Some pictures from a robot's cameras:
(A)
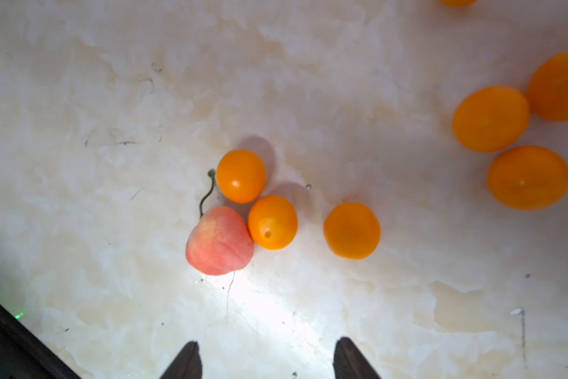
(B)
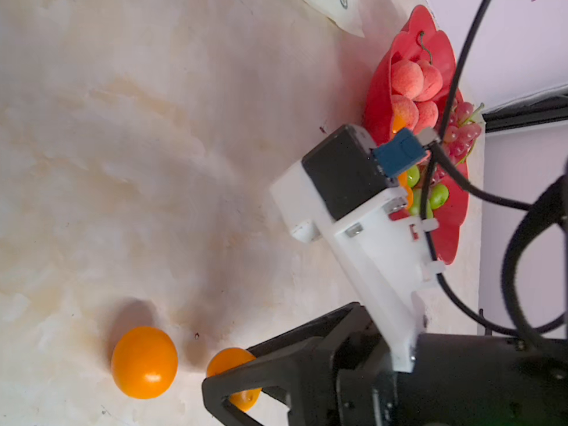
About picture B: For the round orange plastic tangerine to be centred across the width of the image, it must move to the right.
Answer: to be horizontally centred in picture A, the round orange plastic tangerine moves left.
